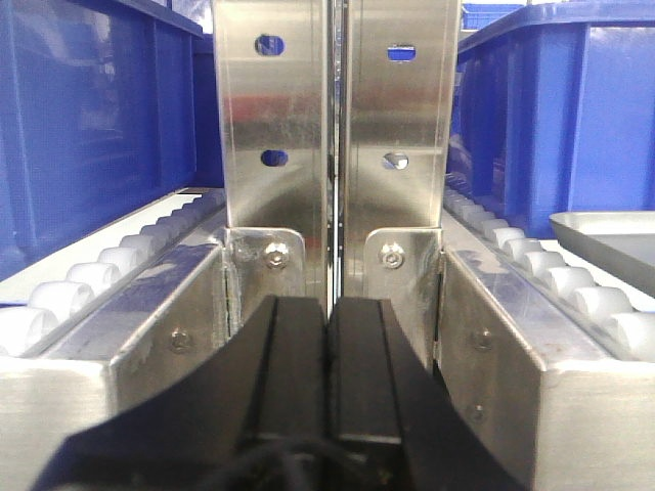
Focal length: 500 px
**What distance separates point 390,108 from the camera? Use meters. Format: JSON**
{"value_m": 0.237}

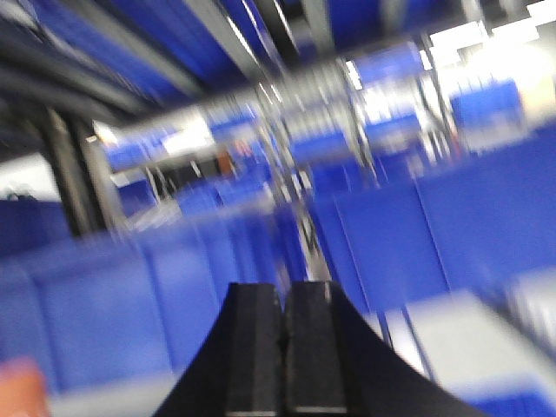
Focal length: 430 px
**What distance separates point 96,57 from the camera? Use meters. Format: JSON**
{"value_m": 0.785}

